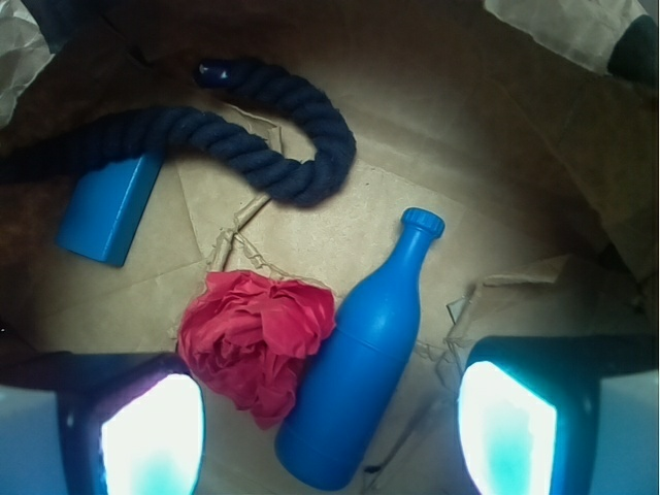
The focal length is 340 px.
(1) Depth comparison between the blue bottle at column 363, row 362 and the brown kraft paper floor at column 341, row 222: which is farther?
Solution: the brown kraft paper floor
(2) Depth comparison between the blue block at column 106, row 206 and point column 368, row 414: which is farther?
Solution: the blue block at column 106, row 206
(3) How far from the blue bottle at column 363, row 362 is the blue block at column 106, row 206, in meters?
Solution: 0.132 m
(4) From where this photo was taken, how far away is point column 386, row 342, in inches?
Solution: 4.8 in
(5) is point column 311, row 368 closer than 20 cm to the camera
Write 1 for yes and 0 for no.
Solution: 1
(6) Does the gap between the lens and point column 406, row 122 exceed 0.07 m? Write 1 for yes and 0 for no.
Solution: 1
